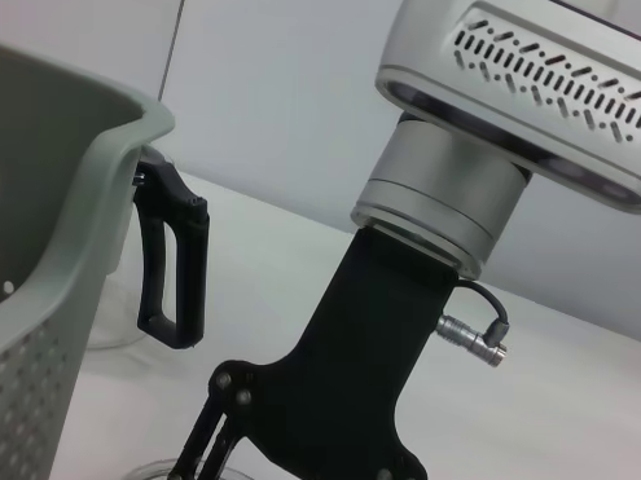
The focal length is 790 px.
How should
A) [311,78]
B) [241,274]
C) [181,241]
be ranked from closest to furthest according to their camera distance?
[181,241] < [241,274] < [311,78]

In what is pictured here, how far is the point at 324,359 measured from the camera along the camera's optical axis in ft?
0.939

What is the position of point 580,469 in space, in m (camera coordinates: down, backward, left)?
(0.148, -0.528, -0.168)

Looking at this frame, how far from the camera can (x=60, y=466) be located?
36.9cm

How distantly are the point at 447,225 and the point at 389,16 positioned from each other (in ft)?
1.854

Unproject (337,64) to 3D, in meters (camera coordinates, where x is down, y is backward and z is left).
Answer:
(-0.183, -0.817, -0.017)

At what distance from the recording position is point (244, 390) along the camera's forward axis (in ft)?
0.953

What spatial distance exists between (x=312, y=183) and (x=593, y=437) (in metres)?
0.401

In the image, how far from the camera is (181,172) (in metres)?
0.874

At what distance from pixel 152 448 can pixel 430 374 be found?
9.79 inches

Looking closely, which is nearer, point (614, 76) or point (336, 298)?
point (614, 76)

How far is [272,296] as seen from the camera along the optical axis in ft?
2.063

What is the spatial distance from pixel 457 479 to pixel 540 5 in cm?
30.9

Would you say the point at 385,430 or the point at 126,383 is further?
the point at 126,383

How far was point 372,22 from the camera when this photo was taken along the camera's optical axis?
79.9 cm

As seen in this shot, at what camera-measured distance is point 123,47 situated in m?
0.742

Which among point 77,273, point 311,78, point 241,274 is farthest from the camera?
point 311,78

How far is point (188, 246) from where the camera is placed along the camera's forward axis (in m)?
0.443

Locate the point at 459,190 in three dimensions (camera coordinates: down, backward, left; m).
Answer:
(-0.017, -0.276, -0.048)

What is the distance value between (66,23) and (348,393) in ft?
1.545

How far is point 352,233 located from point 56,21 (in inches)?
15.25

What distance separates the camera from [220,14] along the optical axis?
821mm

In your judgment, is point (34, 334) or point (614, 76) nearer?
point (34, 334)
